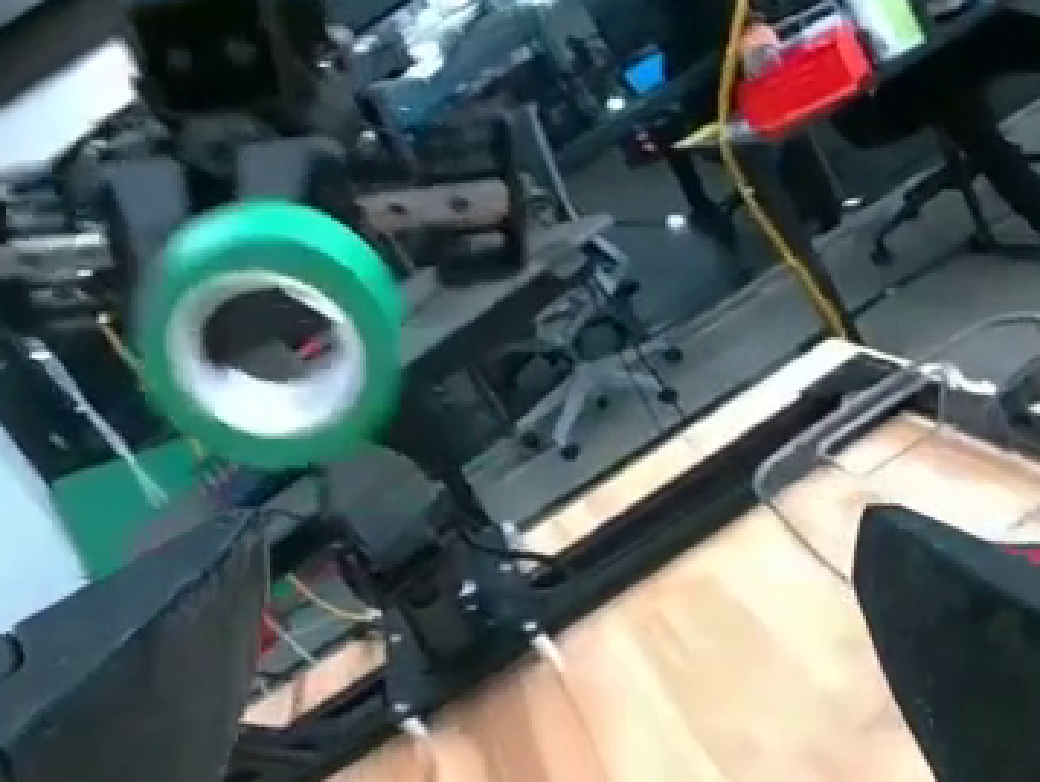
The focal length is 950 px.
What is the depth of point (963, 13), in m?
2.186
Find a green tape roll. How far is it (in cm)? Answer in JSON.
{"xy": [268, 245], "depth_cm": 21.4}
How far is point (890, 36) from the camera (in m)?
2.206
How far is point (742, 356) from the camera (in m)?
3.181
